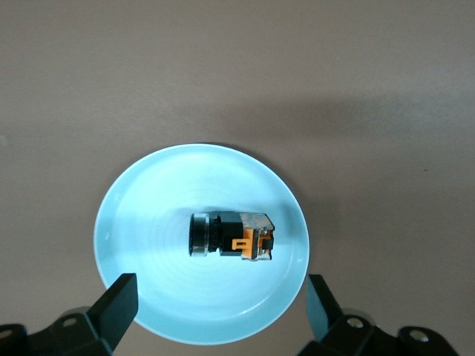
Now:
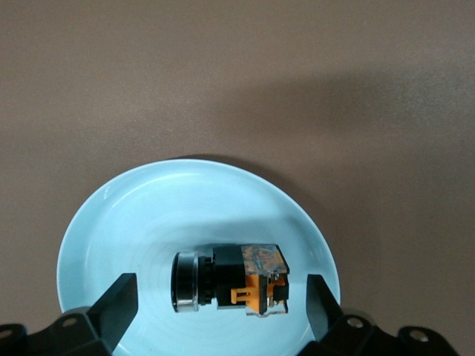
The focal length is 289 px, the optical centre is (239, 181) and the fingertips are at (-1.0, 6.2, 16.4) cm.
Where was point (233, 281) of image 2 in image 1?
[234, 233]
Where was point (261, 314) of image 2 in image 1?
[252, 259]
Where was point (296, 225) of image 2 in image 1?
[281, 200]
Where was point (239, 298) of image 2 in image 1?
[237, 246]
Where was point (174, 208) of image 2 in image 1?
[190, 181]
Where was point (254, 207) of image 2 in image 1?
[251, 184]
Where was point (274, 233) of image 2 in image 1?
[264, 206]
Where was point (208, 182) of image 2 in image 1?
[217, 163]
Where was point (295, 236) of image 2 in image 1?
[279, 208]
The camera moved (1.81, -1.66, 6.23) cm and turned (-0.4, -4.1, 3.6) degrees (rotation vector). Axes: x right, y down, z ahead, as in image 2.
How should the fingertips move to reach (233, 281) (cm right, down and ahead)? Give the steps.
Same point in image 1: (234, 233)
Lens distortion: small
Corrected for the turn = (234, 233) rotated by (0.4, 4.1, -3.6) degrees = (258, 231)
Parallax in y = 231 - 281 = -50 px
Pixels from centre = 231 - 181 = 50 px
Depth = (focal length * move down - pixels from centre * move ahead) / parallax = (289 * (-1.66) - 50 * 6.23) / (-50) = (-479.74 - 311.5) / (-50) = -791.24 / (-50) = 15.8 cm
Right of the camera = (x - centre x) * depth / focal length = (233 - 239) * 15.8 / 289 = -0.3 cm
Down from the camera = (y - centre y) * depth / focal length = (281 - 181) * 15.8 / 289 = 5.5 cm
From the fingertips = (right, down, depth) - fingertips = (-0.3, 5.5, 15.8) - (-1.0, 6.2, 16.4) = (0.7, -0.7, -0.6) cm
Between the fingers? yes
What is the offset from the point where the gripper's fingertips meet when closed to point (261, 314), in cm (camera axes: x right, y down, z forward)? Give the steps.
Same point in image 1: (252, 259)
Lens distortion: small
Corrected for the turn = (252, 259) rotated by (0.4, 4.1, -3.6) degrees = (278, 256)
Parallax in y = 256 - 314 = -58 px
Pixels from centre = 256 - 181 = 75 px
Depth = (focal length * move down - pixels from centre * move ahead) / parallax = (289 * (-1.66) - 75 * 6.23) / (-58) = (-479.74 - 467.25) / (-58) = -946.99 / (-58) = 16.3 cm
Right of the camera = (x - centre x) * depth / focal length = (261 - 239) * 16.3 / 289 = 1.2 cm
Down from the camera = (y - centre y) * depth / focal length = (314 - 181) * 16.3 / 289 = 7.5 cm
From the fingertips = (right, down, depth) - fingertips = (1.2, 7.5, 16.3) - (-1.0, 6.2, 16.4) = (2.2, 1.3, -0.1) cm
Between the fingers? maybe
